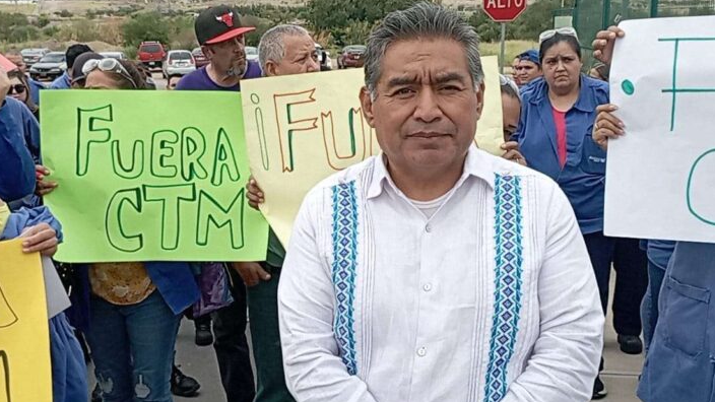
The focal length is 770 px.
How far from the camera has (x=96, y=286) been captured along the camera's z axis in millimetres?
2941

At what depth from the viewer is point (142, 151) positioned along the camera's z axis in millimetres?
3087

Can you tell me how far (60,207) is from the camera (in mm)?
2998

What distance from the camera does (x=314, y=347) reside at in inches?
68.3

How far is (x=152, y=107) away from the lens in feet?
10.2

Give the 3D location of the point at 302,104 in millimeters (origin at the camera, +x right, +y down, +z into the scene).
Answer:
(-219, -382, 3023)

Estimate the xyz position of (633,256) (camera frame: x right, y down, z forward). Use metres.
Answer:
(1.69, 0.34, 4.89)

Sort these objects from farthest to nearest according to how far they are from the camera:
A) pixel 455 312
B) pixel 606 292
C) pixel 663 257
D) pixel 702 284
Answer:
pixel 606 292, pixel 663 257, pixel 702 284, pixel 455 312

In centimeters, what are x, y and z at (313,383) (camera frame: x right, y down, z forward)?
(-10, 41, 171)

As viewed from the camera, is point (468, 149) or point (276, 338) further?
point (276, 338)

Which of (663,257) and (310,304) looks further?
(663,257)

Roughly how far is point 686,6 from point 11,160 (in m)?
7.02

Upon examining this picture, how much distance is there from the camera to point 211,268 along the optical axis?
3435 mm

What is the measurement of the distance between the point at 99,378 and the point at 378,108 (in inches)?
73.0

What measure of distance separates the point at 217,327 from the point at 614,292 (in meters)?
2.58

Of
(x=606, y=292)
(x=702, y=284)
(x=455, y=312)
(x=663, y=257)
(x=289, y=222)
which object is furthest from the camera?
(x=606, y=292)

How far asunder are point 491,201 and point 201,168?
1.69 meters

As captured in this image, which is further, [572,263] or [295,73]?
[295,73]

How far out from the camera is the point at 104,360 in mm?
2976

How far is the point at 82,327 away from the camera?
292 centimetres

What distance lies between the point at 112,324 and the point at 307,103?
3.80 feet

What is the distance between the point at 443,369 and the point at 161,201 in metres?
1.75

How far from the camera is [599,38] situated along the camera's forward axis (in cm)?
246
